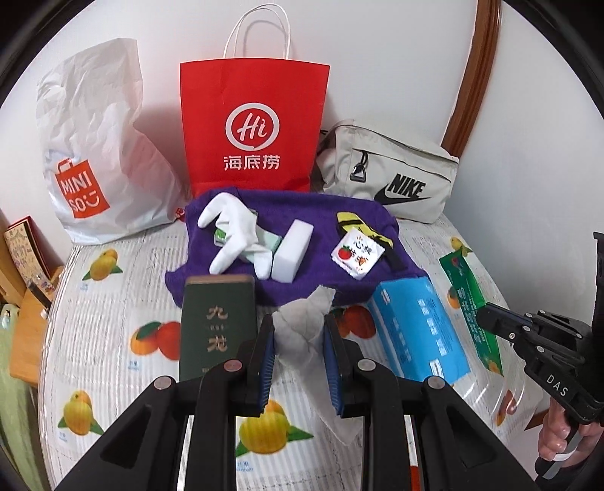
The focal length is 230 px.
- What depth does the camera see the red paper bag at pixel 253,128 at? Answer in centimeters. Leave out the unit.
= 31.7
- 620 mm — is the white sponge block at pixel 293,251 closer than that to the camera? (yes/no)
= yes
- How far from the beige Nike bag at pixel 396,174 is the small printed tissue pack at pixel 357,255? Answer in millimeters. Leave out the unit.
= 211
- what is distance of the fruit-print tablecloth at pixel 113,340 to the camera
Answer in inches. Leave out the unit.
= 8.7
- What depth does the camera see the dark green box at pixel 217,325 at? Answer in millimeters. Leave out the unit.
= 205
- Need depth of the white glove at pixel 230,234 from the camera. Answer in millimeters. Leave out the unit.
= 299
